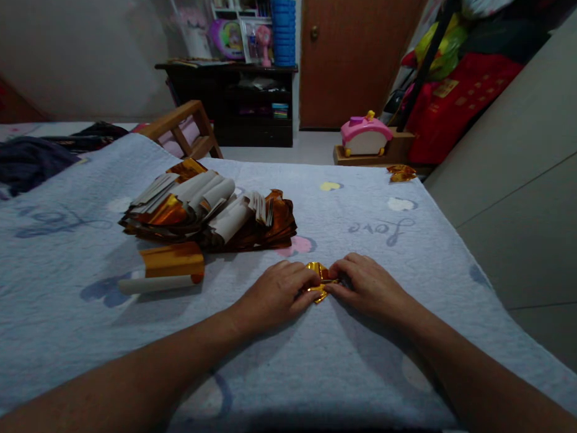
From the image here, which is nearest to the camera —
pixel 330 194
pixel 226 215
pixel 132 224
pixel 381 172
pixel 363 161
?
pixel 226 215

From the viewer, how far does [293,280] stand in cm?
24.6

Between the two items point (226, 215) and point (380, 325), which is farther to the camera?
point (226, 215)

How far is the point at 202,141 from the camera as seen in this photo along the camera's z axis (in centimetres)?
90.6

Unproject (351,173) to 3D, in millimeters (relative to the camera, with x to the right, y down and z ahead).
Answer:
(179, -160, 533)

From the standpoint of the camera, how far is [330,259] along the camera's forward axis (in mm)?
332

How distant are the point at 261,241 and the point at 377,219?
0.249 metres

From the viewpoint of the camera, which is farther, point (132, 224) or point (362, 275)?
point (132, 224)

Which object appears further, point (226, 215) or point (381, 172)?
point (381, 172)

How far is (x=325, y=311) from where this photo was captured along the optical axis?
0.887 ft

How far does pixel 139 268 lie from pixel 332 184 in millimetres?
455

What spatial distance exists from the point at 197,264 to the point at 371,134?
0.998 meters

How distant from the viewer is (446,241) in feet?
1.166

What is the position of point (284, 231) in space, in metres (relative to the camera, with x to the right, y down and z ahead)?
(-0.006, 0.036, 0.344)

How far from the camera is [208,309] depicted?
0.277m

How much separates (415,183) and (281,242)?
42.9 centimetres

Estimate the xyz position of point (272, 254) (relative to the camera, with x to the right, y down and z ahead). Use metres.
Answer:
(-0.028, 0.089, 0.342)

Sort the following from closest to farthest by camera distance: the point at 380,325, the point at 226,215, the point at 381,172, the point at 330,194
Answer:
the point at 380,325 → the point at 226,215 → the point at 330,194 → the point at 381,172

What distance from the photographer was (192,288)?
0.984 ft

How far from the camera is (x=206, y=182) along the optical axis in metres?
0.319

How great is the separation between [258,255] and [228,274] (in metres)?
0.060

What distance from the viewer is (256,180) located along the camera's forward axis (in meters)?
0.521

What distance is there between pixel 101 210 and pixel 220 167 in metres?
0.288
